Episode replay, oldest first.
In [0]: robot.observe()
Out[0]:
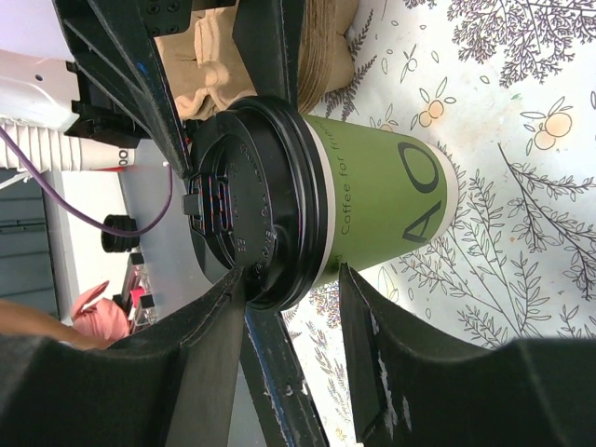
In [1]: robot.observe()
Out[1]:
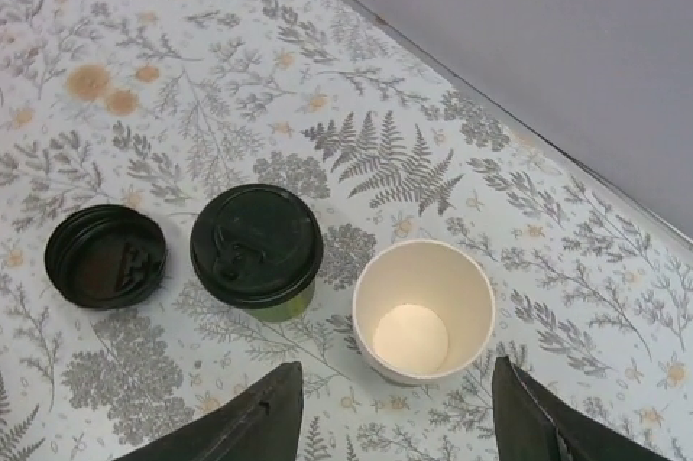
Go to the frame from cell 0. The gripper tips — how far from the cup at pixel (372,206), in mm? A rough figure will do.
That's about 42 mm.
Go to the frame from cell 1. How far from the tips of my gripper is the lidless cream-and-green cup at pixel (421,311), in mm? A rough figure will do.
311 mm, roughly.
